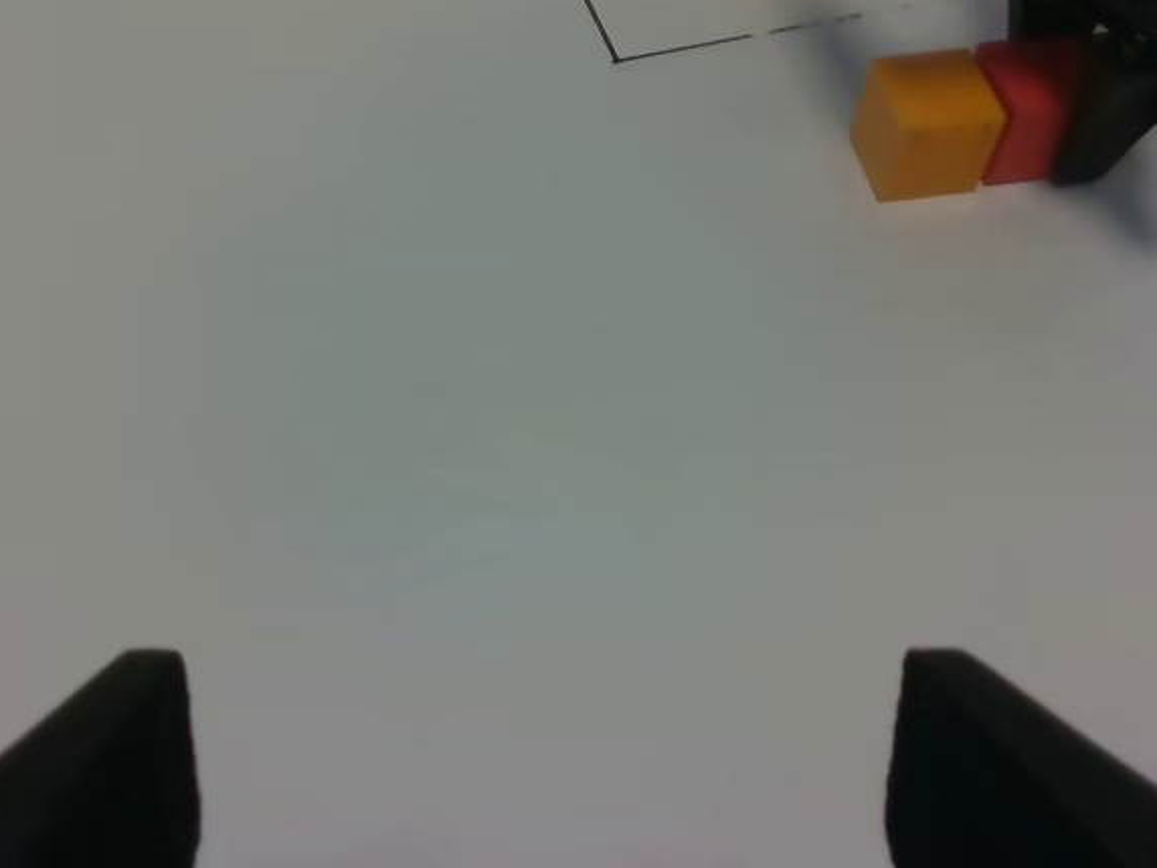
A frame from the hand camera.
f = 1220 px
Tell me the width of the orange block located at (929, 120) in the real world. 57 mm
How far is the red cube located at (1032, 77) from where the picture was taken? 438 mm
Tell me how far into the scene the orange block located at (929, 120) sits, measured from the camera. 435 mm
